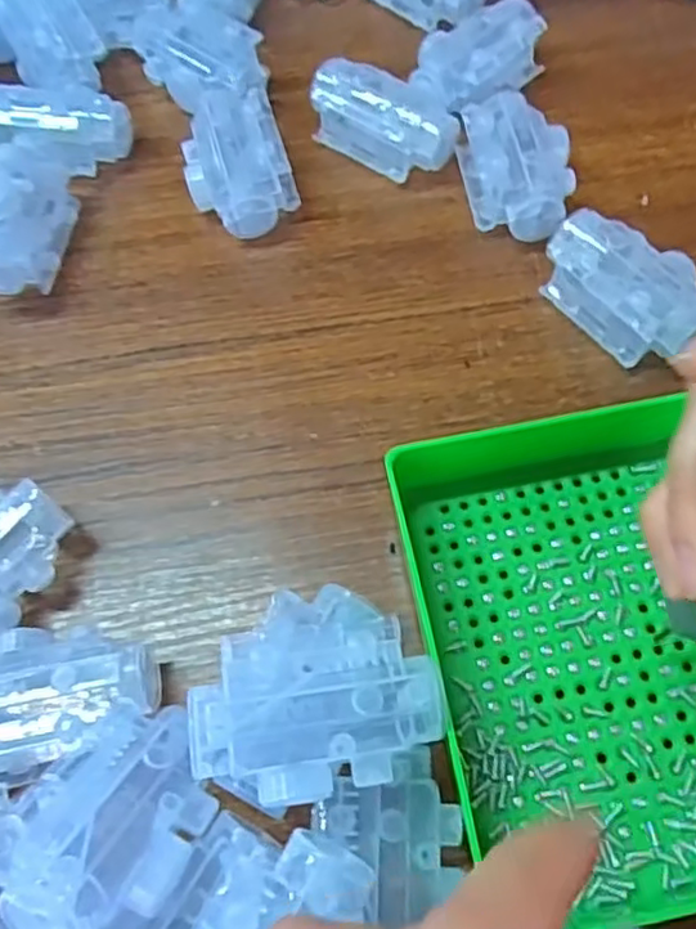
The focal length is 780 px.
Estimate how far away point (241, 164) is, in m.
0.337
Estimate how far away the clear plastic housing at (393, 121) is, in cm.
36.2
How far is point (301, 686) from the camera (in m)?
0.207
